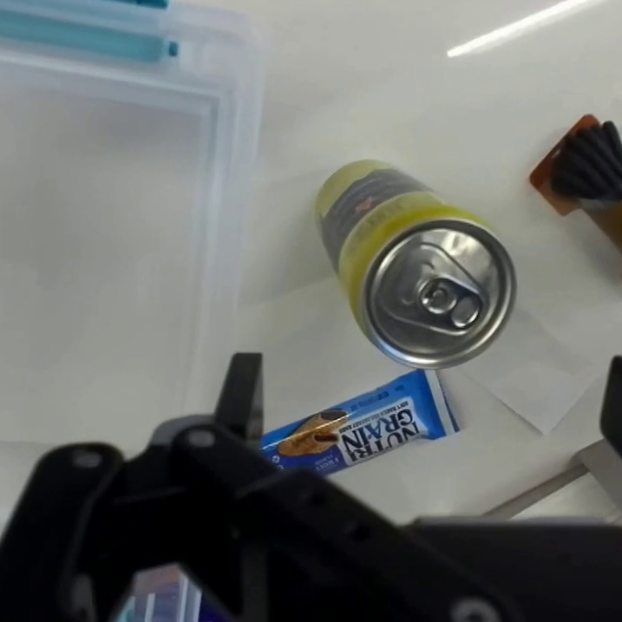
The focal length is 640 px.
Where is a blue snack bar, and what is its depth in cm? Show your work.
Pixel: (397, 415)
Edge pixels: (345, 402), (368, 459)
Size in the image = √((368 − 345)² + (459 − 402)²) = 61 px
Physical size ≈ 3.8 cm
Depth = focal length × physical size ÷ size in the image = 640 × 3.8 ÷ 61 = 39.9 cm
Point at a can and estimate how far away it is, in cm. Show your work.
Pixel: (421, 260)
Edge pixels: (365, 335), (446, 201)
Size in the image = √((446 − 365)² + (335 − 201)²) = 157 px
Physical size ≈ 5.2 cm
Depth = focal length × physical size ÷ size in the image = 640 × 5.2 ÷ 157 = 21.2 cm
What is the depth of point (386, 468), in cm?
40.8
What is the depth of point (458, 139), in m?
0.34
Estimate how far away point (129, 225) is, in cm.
33.9
